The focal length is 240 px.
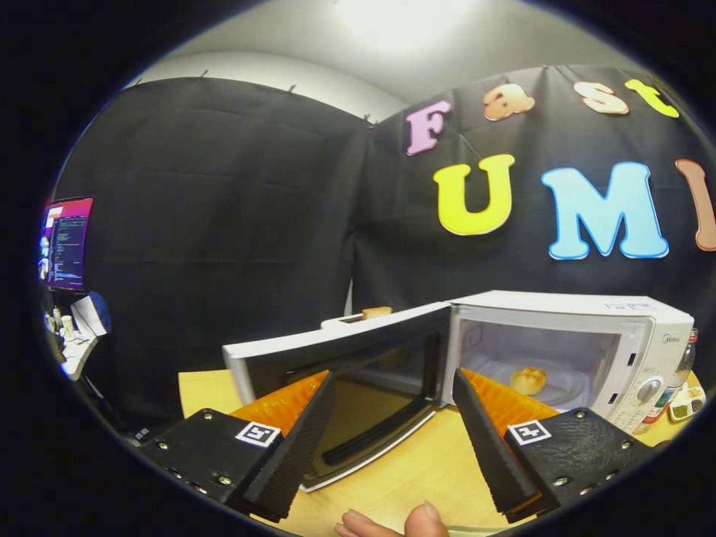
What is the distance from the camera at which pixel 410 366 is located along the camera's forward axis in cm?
30.8

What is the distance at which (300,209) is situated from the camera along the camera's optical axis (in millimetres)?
1032

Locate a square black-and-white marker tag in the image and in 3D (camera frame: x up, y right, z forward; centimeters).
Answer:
(529, 430), at (-6.9, 5.9, 5.2)

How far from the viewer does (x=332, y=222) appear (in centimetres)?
110.8

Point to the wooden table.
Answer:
(405, 470)

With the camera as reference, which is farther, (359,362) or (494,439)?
(359,362)

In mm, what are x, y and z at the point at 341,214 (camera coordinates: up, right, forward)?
(292, -85, 1131)

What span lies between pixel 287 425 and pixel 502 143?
92.6cm

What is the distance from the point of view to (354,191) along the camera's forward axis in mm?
1166

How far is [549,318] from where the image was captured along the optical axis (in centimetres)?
23.6

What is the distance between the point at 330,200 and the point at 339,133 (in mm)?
479

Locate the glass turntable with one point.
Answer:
[569,388]

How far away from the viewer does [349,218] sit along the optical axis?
114.8cm

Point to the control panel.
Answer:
(651, 373)

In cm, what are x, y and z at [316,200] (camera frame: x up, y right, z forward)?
(35.6, -19.7, 107.2)

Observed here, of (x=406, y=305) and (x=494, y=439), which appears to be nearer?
(x=494, y=439)

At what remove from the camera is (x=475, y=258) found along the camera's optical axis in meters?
0.692

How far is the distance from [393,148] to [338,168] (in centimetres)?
29.4

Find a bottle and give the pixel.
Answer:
(681,373)

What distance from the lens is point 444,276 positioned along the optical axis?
78.0 centimetres

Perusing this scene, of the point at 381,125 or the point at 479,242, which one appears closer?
the point at 479,242

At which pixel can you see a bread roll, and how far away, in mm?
(529, 380), 295 mm

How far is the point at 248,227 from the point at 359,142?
81.5 cm
